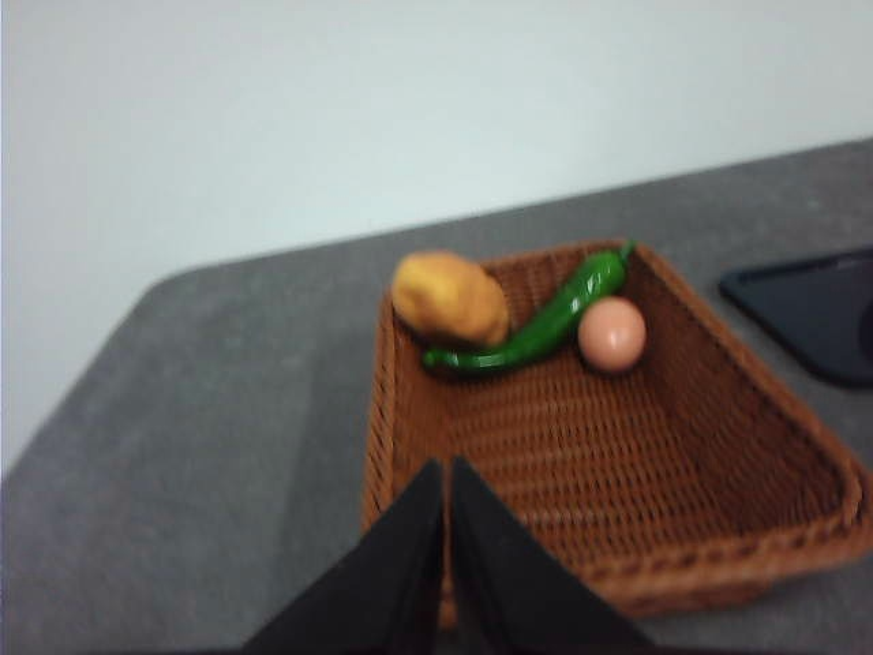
(1) Would the small pink ball be narrow enough to fit between fingers spread 0.66 inches apart? Format: JSON
Solution: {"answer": false}
(2) Moving the green pepper toward the wicker basket at (682, 466): is that a move to the left or to the right in this view? Format: JSON
Solution: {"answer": "right"}
(3) Hey, how would you shift the green pepper at (539, 321) so it ends up where the small pink ball at (613, 335) is? Use the camera's left/right, up/down and forward/back. Answer in inches. Count right and up and forward as positive. Format: JSON
Solution: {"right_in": 1.6, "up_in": -0.3, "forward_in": -1.5}
(4) Answer down or up: on screen, which way is the wicker basket at (682, 466) from the small pink ball? Format: JSON
Solution: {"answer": "down"}
